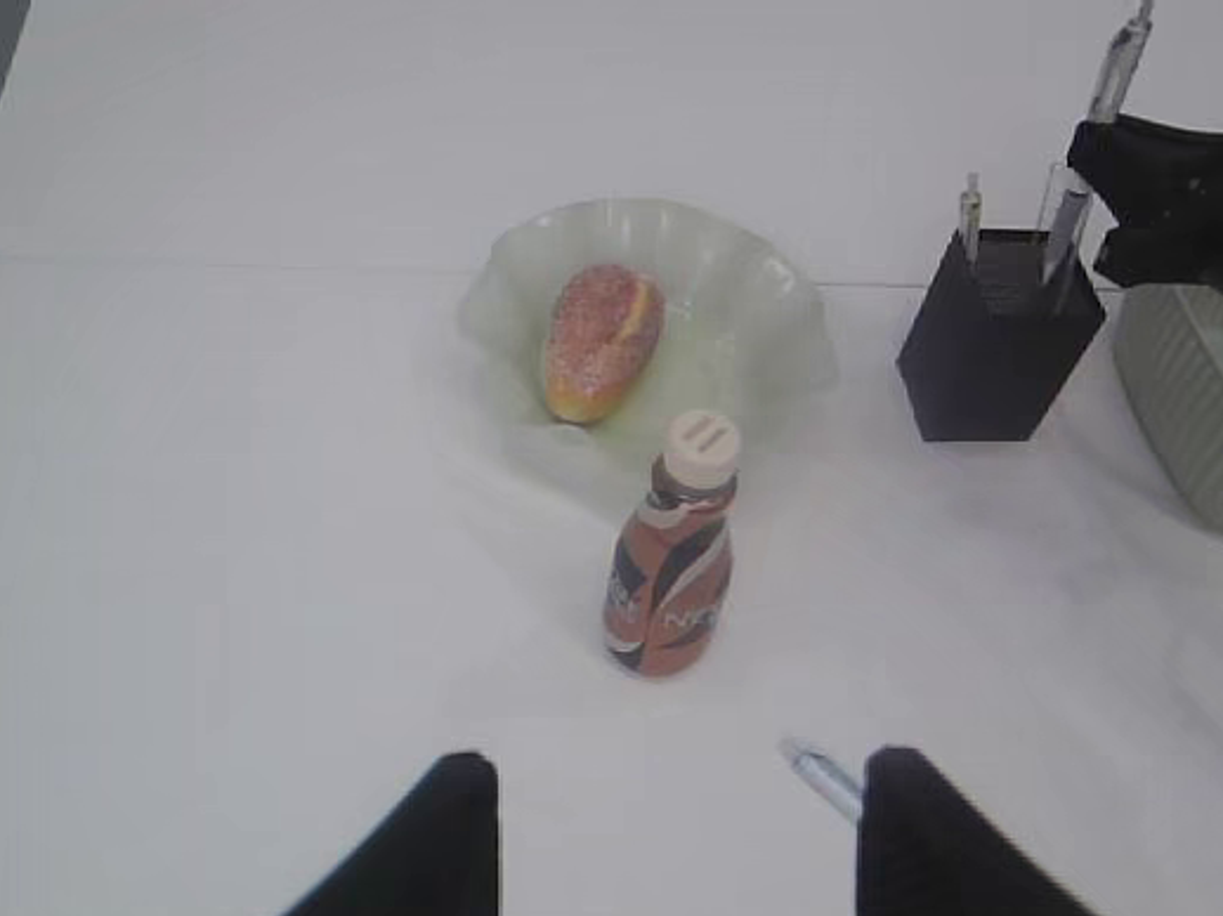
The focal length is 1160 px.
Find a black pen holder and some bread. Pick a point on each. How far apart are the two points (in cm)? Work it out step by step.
Black pen holder: pixel (997, 341), depth ≈ 64.6 cm
Bread: pixel (607, 312), depth ≈ 66.0 cm
Gap in the image plane ≈ 21.7 cm
Depth gap = 66.0 − 64.6 = 1.4 cm
Straight-line distance = √(gap in the image plane² + depth gap²) = √(21.7² + 1.4²) = 21.7 cm
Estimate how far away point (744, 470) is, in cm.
68.5
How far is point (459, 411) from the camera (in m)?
0.682
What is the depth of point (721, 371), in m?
0.726
